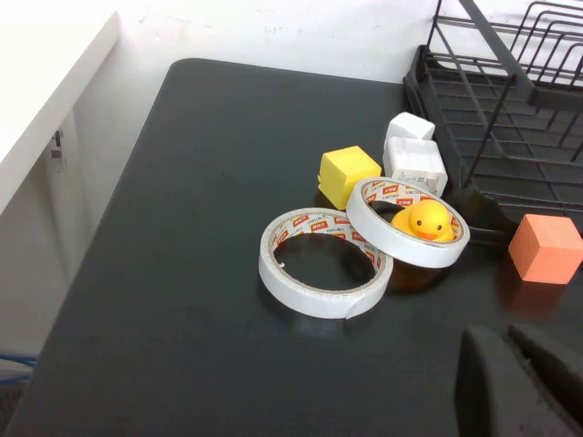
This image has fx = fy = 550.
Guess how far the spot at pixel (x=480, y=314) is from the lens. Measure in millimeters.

I'd estimate 381 millimeters.

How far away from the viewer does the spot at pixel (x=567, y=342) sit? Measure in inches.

About 14.6 inches.

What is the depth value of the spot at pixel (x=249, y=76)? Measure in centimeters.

That's 61.8 centimeters.

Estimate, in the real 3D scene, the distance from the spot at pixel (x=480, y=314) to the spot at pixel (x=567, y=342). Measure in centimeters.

About 5.8 centimeters, straight-line.

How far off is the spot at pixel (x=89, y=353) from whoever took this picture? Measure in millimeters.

It's 315 millimeters away.

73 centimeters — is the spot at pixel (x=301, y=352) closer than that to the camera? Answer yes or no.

Yes

